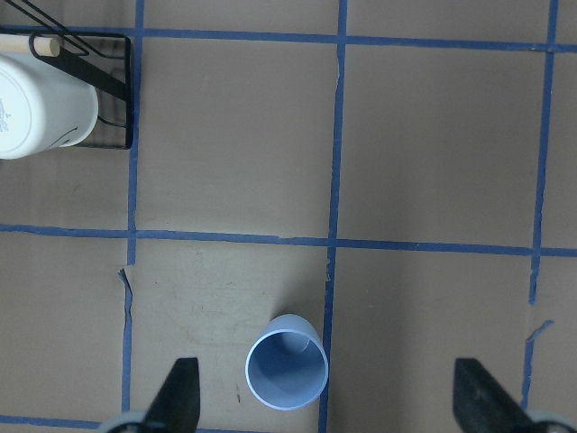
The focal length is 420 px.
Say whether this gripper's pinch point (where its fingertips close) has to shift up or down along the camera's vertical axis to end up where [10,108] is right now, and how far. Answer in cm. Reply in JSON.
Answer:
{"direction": "up", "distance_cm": 14.8}

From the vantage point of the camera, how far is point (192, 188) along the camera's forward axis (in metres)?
0.502

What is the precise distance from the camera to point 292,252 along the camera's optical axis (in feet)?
1.646

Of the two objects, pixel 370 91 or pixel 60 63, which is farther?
pixel 370 91

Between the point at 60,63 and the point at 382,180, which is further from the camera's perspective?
the point at 382,180

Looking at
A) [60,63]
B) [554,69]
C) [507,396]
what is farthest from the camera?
[554,69]

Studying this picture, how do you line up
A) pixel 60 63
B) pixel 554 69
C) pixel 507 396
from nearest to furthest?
pixel 507 396 < pixel 60 63 < pixel 554 69

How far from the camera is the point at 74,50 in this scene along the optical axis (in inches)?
19.28

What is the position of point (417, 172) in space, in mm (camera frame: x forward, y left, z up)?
(495, -150, 54)

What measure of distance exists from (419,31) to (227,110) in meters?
0.244

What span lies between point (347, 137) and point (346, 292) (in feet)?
0.607

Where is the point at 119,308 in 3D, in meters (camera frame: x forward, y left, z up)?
(0.508, 0.208, -0.110)

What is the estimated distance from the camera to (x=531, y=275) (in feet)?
1.624

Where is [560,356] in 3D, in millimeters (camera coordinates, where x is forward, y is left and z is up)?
(497, -322, -165)

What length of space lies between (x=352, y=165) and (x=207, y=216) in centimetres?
18.3

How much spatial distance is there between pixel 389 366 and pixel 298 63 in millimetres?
378

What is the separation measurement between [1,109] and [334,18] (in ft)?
1.169

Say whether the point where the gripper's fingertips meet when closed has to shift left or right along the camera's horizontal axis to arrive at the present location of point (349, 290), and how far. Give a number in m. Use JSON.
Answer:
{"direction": "right", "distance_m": 0.058}

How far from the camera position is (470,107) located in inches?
19.32

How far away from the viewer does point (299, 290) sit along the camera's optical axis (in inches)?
19.81

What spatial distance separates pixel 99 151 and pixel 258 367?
1.030 feet

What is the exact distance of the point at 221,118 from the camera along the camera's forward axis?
0.498 m

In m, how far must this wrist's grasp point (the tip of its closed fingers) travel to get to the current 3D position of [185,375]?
0.054

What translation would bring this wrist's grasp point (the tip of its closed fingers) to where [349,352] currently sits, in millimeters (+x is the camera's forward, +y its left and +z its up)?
(344, -58, -104)

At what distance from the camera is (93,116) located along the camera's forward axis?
1.407ft

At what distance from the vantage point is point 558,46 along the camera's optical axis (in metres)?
0.486
